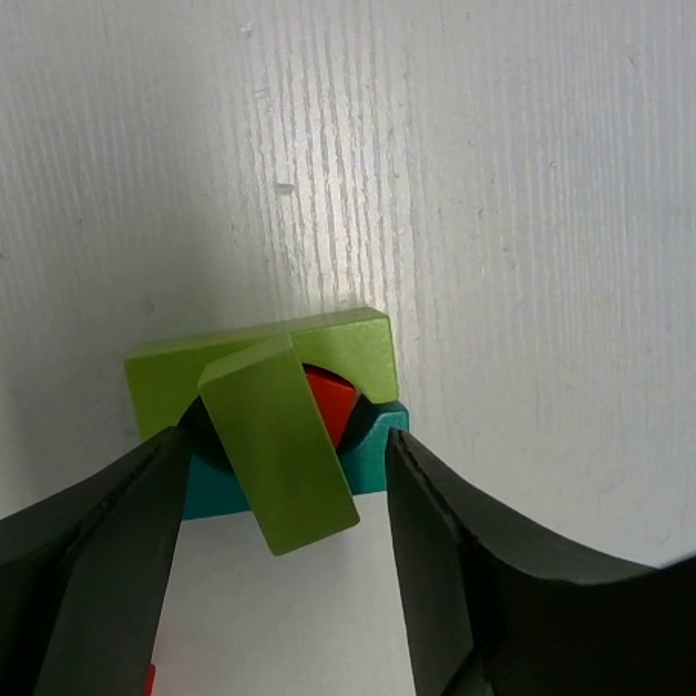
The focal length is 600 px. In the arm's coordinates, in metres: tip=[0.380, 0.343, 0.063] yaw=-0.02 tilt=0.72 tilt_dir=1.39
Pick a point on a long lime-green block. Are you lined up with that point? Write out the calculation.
Long lime-green block: pixel (258, 399)
Going straight down, the gripper lands at: (286, 443)
Offset right in the picture ≈ -0.007 m
Offset up in the picture ≈ 0.012 m
Picture right, in the arm's axes = (cos(yaw), sin(yaw)) = (cos(-0.02), sin(-0.02)) = (1.000, -0.020)
Picture up, in the arm's axes = (-sin(yaw), cos(yaw)) = (0.020, 1.000)
Move = offset right × picture right + offset up × picture up = -0.007 × (1.000, -0.020) + 0.012 × (0.020, 1.000) = (-0.007, 0.012) m
Target = tip + move = (0.380, 0.343) + (-0.007, 0.012) = (0.373, 0.355) m
Length of the move = √((-0.007)² + 0.012²) = 0.014 m
Lined up (within 0.02 m)? 0.014 < 0.02, so yes
